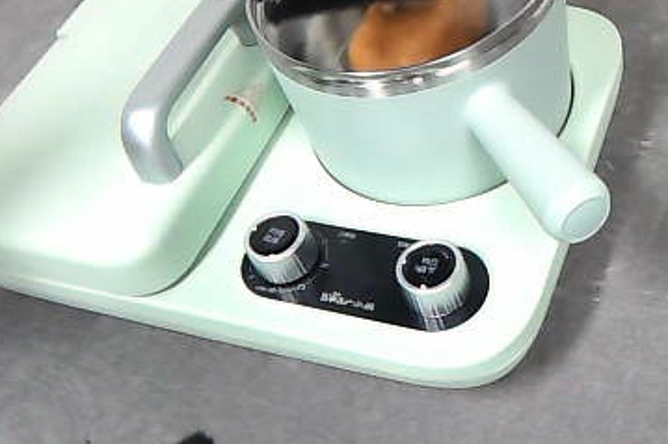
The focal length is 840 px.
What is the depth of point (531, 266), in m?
0.405
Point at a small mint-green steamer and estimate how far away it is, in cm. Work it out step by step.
Location: (438, 130)
Edge pixels: (289, 101), (567, 47)
Span in pixels = √((567 − 289)² + (101 − 47)²) = 283 px
Actual span ≈ 14.1 cm
Distance = focal length × actual span / span in pixels = 840 × 14.1 / 283 = 41.9 cm
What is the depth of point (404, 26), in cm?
40.4
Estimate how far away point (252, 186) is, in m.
0.473
